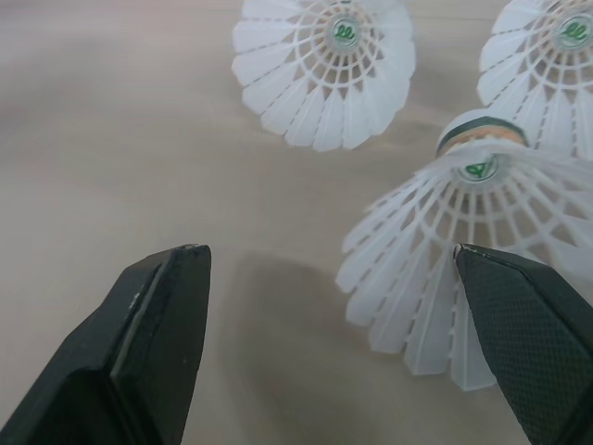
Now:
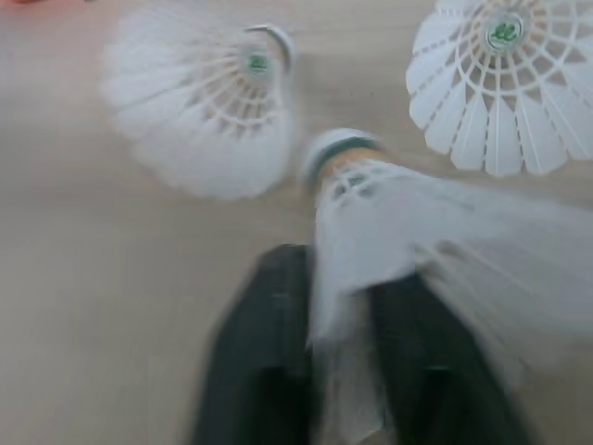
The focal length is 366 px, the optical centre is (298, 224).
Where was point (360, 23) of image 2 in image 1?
[436, 15]
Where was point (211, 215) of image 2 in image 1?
[284, 165]
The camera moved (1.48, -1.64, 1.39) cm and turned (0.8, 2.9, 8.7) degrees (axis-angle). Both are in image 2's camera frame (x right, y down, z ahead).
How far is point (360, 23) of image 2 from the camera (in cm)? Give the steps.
Match in image 1: (436, 15)
Lens distortion: small
With the camera's turn undone = (436, 15) rotated by (-0.8, -2.9, -8.7) degrees = (382, 8)
Parallax in x = 382 − 360 = 22 px
Pixels from centre = 382 − 298 = 84 px
Depth = (focal length × move right − pixels from centre × move ahead) ÷ parallax = (366 × 1.48 − 84 × 1.39) ÷ 22 = (541.68 − 116.76) ÷ 22 = 424.92 ÷ 22 = 19.3 cm
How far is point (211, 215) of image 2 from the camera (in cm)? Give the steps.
Match in image 1: (284, 165)
Lens distortion: small
With the camera's turn undone = (284, 165) rotated by (-0.8, -2.9, -8.7) degrees = (257, 174)
Parallax in x = 257 − 211 = 46 px
Pixels from centre = 257 − 298 = -41 px
Depth = (focal length × move right − pixels from centre × move ahead) ÷ parallax = (366 × 1.48 − (-41) × 1.39) ÷ 46 = (541.68 − (-56.99)) ÷ 46 = 598.67 ÷ 46 = 13.0 cm
